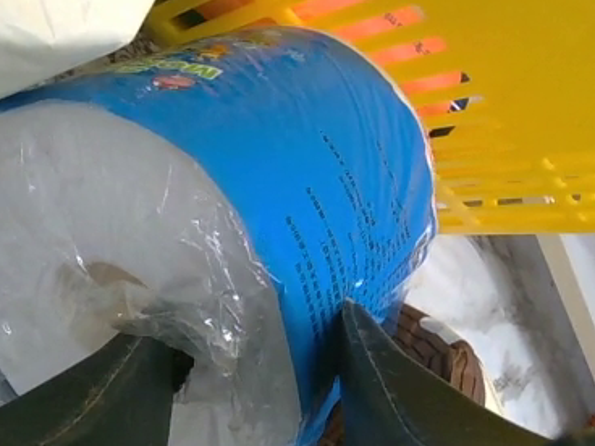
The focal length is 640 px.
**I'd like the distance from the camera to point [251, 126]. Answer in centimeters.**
Roughly 12.8 cm

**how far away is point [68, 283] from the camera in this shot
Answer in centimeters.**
Roughly 12.9 cm

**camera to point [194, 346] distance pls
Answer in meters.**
Roughly 0.122 m

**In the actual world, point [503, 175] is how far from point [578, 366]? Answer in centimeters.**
Roughly 44.5 cm

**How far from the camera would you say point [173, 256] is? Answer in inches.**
Roughly 4.7 in

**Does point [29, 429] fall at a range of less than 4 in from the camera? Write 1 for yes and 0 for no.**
1

